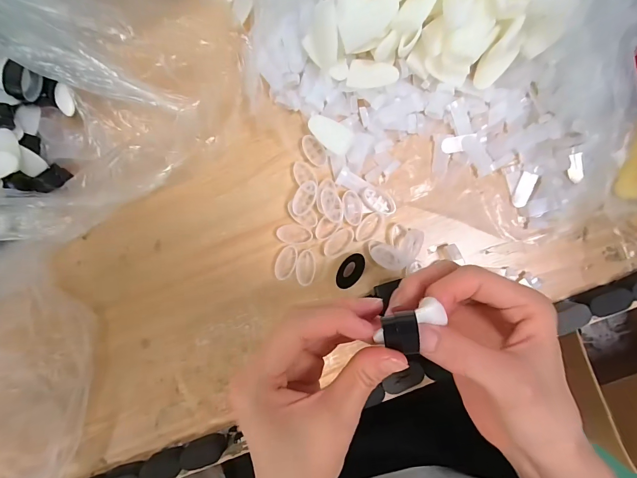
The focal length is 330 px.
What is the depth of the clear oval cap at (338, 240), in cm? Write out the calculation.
Edge pixels: (323, 254), (352, 229)
Physical size ≈ 3.5 cm
Apparent size = √((352 - 323)² + (254 - 229)²) = 38 px
Depth = focal length × physical size / apparent size = 330 × 3.5 / 38 = 30.4 cm
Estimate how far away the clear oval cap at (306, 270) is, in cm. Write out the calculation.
Edge pixels: (305, 249), (305, 286)
Physical size ≈ 3.4 cm
Apparent size = 286 - 249 = 37 px
Depth = focal length × physical size / apparent size = 330 × 3.4 / 37 = 30.3 cm
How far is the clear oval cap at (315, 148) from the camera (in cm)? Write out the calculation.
Edge pixels: (303, 137), (323, 164)
Physical size ≈ 3.1 cm
Apparent size = √((323 - 303)² + (164 - 137)²) = 34 px
Depth = focal length × physical size / apparent size = 330 × 3.1 / 34 = 30.1 cm
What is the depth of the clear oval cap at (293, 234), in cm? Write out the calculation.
Edge pixels: (275, 234), (312, 234)
Physical size ≈ 3.4 cm
Apparent size = 312 - 275 = 37 px
Depth = focal length × physical size / apparent size = 330 × 3.4 / 37 = 30.3 cm
